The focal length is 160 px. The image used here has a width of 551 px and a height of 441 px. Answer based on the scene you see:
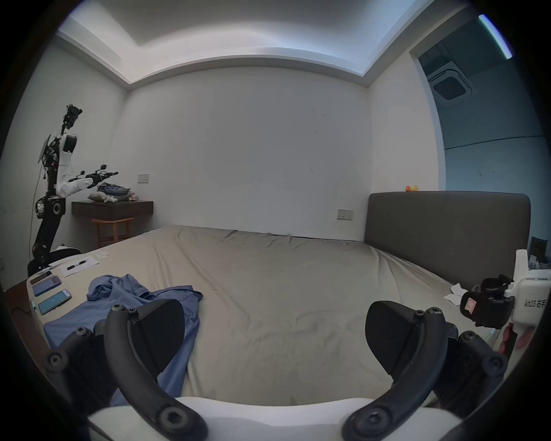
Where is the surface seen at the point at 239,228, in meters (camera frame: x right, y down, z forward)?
(-0.343, 0.072, 1.508)

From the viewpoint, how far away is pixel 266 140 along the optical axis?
1.42m

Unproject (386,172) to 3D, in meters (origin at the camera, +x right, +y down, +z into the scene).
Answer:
(1.042, -0.462, 1.265)

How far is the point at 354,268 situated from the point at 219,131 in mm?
1602

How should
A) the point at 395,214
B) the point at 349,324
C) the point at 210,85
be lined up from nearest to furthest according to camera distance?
the point at 349,324, the point at 395,214, the point at 210,85

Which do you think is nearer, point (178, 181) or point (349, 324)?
point (349, 324)

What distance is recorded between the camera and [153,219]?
145.4cm

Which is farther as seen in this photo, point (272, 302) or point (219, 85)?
point (219, 85)

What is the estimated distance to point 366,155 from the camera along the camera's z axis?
1.47 metres

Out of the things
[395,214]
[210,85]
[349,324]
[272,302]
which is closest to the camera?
[349,324]

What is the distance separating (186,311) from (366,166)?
182.8 centimetres

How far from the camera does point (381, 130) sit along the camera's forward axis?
1280mm

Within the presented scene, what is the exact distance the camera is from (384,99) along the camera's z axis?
1.12 m

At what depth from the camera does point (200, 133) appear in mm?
1372

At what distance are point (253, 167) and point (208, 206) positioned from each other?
0.56 meters

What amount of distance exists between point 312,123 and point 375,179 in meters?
0.86

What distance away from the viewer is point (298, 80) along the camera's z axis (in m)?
1.34

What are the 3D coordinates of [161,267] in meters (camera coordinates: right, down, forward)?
(-0.508, 0.205, 0.592)

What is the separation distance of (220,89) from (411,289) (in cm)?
224.8

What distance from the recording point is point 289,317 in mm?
417

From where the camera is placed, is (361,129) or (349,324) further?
(361,129)

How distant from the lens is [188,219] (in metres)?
1.47

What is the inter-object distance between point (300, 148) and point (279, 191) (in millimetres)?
473
